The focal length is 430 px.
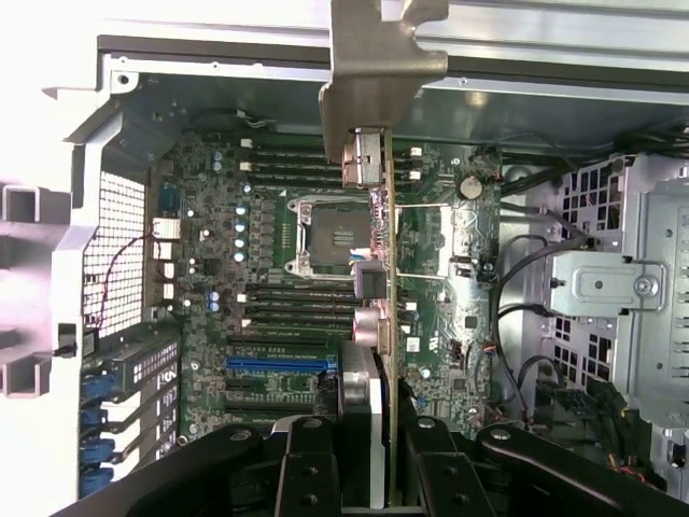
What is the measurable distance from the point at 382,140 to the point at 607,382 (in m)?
0.290

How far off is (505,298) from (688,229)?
14.8 centimetres

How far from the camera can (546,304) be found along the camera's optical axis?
318 mm

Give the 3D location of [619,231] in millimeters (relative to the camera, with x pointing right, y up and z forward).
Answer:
(208, 24, 317)

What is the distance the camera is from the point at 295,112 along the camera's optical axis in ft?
1.044

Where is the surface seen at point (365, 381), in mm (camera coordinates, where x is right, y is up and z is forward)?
(6, -34, 123)

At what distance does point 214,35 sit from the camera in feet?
0.748

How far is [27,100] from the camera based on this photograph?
390mm

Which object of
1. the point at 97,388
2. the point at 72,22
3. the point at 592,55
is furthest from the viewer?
the point at 592,55

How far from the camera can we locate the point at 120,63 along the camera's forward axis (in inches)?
8.99

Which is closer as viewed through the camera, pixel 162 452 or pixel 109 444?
pixel 109 444

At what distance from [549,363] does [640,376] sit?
0.295ft

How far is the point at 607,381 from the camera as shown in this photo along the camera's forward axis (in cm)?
32.2

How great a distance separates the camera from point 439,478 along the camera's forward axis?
0.081 meters

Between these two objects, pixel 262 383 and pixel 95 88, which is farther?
pixel 262 383

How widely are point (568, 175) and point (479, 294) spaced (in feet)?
0.450

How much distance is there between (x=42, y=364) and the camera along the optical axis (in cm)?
35.9

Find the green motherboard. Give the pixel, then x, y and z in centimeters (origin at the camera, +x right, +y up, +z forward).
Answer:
(436, 345), at (8.5, -7.5, 38.8)
